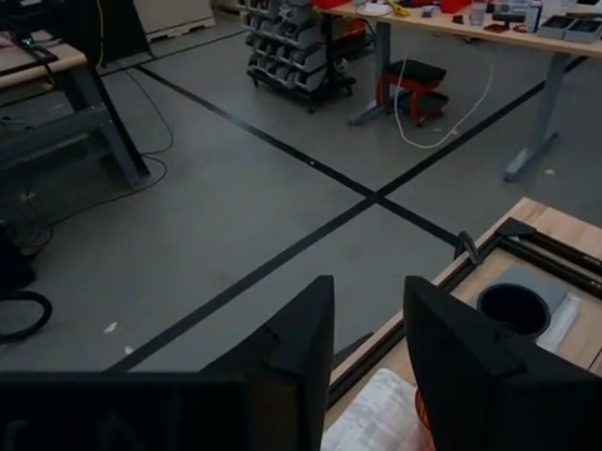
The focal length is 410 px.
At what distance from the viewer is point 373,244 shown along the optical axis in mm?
2140

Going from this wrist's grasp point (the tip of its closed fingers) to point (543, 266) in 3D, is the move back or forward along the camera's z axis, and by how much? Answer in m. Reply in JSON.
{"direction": "forward", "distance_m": 0.626}

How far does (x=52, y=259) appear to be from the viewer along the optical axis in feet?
7.778

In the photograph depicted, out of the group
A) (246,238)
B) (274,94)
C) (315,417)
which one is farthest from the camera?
(274,94)

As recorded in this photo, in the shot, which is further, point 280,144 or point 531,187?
point 280,144

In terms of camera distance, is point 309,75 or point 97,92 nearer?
point 97,92

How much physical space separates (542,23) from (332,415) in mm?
2359

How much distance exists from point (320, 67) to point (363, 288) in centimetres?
231.0

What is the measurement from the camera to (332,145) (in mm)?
3010

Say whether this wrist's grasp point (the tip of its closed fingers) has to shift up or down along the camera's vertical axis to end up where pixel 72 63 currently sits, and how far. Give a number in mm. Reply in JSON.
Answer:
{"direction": "up", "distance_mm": 844}

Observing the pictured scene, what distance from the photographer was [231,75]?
14.062 feet

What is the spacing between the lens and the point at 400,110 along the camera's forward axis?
10.825 ft

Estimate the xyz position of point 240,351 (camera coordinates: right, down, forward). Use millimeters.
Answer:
(-10, 20, 67)

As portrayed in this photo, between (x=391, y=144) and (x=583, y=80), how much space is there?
1.950 m

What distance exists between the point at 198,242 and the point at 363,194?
100.7cm

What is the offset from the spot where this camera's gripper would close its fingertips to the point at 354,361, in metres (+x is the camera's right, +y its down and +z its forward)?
(0.065, 0.197, 0.533)

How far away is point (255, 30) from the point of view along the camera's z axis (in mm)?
3585

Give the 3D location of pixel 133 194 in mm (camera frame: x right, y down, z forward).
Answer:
(-1095, -202, 2780)

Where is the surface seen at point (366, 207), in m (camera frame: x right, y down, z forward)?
(0.394, -0.108, 2.398)

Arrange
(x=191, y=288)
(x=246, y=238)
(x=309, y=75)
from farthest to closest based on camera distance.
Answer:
(x=309, y=75)
(x=246, y=238)
(x=191, y=288)

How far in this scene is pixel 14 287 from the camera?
7.128 feet

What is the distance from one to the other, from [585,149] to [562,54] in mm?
863

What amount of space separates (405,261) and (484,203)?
67.0 cm

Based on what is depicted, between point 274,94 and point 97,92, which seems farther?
point 274,94

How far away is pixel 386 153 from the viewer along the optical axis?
2.842m

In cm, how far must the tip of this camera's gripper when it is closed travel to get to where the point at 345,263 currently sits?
197.3

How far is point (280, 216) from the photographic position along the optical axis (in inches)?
96.20
